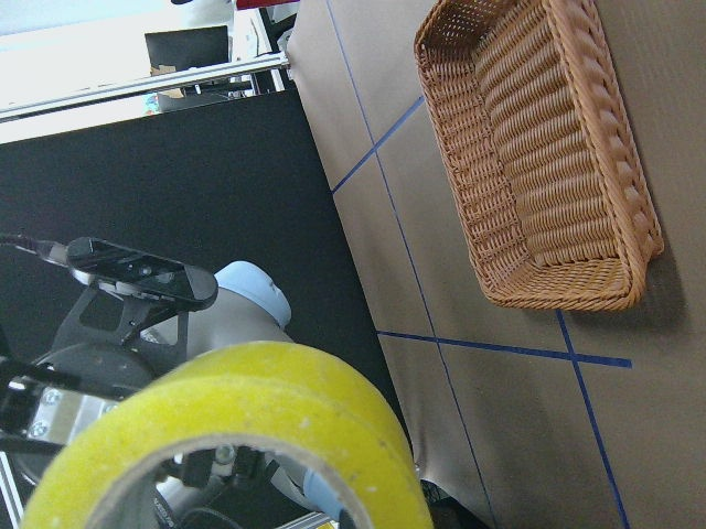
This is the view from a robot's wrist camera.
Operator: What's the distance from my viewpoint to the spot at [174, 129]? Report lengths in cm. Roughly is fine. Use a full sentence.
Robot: Along the camera's viewing axis, the spot at [174, 129] is 134 centimetres out.
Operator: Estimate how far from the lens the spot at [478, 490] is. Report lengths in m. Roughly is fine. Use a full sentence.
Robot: The estimated depth of the spot at [478, 490] from the camera is 1.04 metres.
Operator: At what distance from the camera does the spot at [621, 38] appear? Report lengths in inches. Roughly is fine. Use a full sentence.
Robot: The distance from the camera to the spot at [621, 38] is 17 inches.
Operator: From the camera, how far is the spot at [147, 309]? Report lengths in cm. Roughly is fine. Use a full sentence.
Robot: The spot at [147, 309] sits 33 centimetres from the camera.
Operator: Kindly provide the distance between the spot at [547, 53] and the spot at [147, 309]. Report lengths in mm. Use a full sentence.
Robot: distance from the spot at [547, 53] to the spot at [147, 309] is roughly 431 millimetres
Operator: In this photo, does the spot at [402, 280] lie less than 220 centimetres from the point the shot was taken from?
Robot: yes
